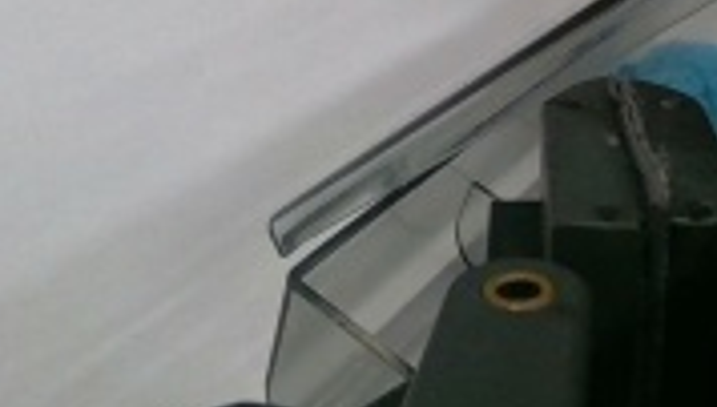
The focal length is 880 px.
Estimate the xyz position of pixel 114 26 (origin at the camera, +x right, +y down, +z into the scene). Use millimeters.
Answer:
(-62, -47, 240)

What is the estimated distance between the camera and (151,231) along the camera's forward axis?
198 millimetres

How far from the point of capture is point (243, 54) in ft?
0.80

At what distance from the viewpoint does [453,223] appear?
215 millimetres

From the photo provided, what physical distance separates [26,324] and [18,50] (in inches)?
3.11

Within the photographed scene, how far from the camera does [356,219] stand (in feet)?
0.50

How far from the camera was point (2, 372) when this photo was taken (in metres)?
0.17

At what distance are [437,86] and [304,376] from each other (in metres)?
0.12

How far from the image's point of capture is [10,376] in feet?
0.56

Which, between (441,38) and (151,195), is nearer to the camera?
(151,195)

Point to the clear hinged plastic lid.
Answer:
(638, 2)

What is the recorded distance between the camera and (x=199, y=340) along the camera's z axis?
0.18 meters

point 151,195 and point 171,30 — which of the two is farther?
point 171,30

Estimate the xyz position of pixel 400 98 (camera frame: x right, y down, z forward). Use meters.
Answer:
(0.012, -0.029, 0.246)

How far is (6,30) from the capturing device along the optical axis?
230 mm

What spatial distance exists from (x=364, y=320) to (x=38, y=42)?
0.11m

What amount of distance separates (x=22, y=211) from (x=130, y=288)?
0.094ft
